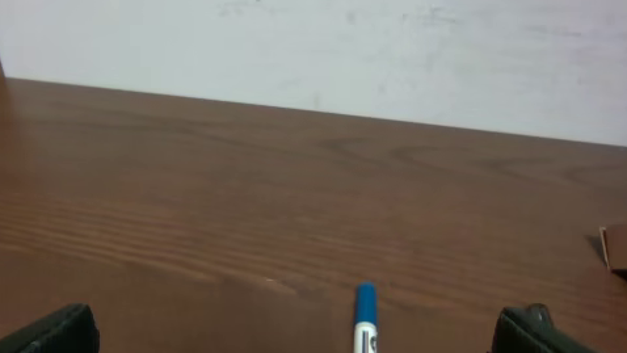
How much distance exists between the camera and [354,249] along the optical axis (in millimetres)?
374

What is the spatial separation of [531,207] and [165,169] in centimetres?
39.3

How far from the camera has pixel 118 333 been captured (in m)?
0.279

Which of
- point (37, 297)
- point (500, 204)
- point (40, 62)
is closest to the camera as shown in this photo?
point (37, 297)

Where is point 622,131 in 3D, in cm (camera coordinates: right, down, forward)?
(41.6, -6.0, 59.2)

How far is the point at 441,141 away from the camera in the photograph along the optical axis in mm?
575

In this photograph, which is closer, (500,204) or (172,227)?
(172,227)

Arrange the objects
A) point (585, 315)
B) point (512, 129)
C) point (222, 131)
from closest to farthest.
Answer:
point (585, 315)
point (222, 131)
point (512, 129)

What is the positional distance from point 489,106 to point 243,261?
1.389 feet

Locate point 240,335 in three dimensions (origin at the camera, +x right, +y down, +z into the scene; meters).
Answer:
(-0.050, 0.108, 0.287)

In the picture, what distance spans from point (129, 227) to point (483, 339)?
30.2cm

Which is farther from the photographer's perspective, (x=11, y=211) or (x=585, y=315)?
(x=11, y=211)

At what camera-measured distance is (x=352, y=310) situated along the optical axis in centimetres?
31.5

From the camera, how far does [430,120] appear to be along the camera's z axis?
0.620 m

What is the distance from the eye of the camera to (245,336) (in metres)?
0.286

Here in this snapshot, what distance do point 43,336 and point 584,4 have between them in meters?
0.625

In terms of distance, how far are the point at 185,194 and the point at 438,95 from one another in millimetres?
373

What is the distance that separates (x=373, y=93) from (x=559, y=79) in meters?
0.239

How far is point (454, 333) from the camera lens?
305 millimetres

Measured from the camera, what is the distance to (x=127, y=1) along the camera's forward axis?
1.957ft

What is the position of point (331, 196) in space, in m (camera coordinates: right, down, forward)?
(0.018, 0.020, 0.443)

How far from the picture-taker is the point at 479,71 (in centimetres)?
57.6

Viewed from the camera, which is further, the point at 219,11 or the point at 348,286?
the point at 219,11
